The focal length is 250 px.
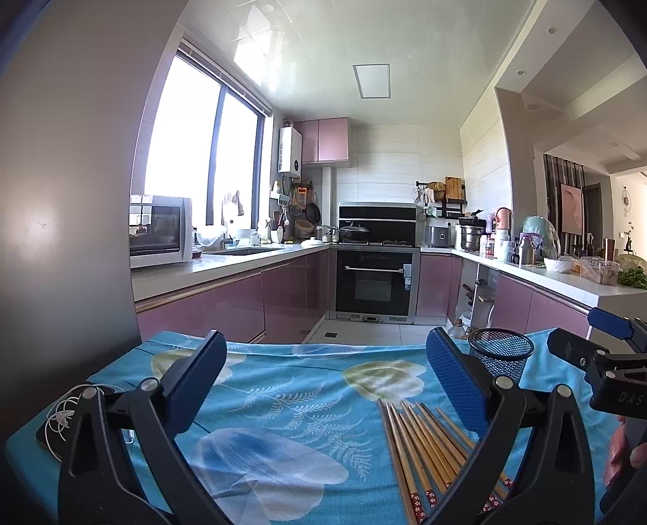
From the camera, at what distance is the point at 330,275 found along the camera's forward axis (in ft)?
8.32

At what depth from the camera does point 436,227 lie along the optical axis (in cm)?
243.4

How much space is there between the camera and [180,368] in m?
0.07

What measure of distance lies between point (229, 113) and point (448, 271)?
253.9 centimetres

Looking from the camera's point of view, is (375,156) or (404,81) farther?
(375,156)

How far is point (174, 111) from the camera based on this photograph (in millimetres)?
1173

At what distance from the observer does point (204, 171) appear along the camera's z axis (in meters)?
1.62

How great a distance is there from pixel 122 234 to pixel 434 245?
256.6cm

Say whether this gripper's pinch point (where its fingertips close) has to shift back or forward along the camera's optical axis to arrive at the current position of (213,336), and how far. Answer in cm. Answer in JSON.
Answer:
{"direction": "back", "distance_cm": 3.2}

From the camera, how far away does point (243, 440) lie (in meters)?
0.20

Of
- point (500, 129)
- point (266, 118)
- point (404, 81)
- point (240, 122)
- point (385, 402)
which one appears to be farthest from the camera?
point (266, 118)

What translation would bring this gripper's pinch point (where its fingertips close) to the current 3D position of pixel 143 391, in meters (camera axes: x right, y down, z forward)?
(-0.058, 0.007, -0.075)

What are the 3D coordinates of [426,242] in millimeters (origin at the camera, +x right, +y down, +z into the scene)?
(1116, -204, 2611)

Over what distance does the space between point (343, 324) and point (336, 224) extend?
1211 millimetres

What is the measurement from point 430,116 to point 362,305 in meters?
2.29

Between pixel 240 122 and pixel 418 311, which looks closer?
pixel 240 122

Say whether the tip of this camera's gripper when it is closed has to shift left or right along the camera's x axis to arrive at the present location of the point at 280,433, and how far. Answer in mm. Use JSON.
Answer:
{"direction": "left", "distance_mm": 49}

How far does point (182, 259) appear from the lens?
824mm

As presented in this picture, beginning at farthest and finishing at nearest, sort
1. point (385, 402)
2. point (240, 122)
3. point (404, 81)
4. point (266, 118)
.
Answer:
point (266, 118) > point (240, 122) > point (404, 81) > point (385, 402)

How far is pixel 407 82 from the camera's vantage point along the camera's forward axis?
1.73m

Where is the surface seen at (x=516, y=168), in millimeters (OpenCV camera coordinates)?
(1469, -713, 1396)

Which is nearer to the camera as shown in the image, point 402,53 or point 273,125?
point 402,53

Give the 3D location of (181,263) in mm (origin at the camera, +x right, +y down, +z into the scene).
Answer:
(-579, 11, 885)

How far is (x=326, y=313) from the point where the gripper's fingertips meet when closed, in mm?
2529

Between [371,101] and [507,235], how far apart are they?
1.86 m

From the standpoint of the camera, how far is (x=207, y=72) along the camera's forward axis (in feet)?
4.38

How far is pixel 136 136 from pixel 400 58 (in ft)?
6.36
